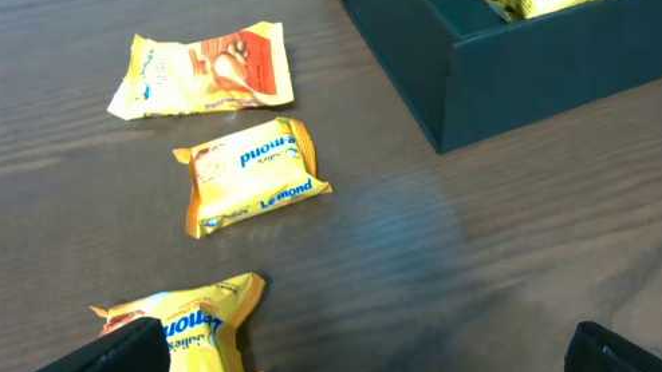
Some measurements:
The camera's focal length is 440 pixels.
[request] Measure the straight-line distance from pixel column 484, row 353 to pixel column 228, row 210. Measure in metres.
[reply] 0.145 metres
[request] I'm trying to tell which is farther from the camera, pixel column 611, row 327 or pixel column 228, row 210.
[reply] pixel column 228, row 210
[request] Between pixel column 142, row 161 and pixel column 409, row 38, which is at greater depth?
[reply] pixel column 142, row 161
